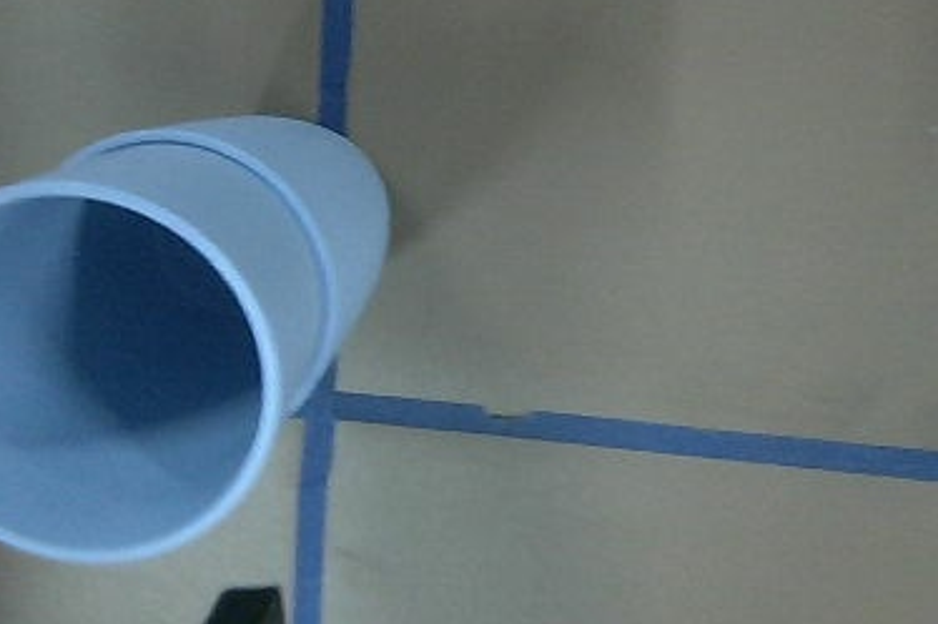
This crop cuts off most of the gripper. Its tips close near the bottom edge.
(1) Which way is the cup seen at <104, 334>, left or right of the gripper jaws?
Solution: left
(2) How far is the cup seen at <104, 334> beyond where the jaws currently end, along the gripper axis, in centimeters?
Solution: 13.3
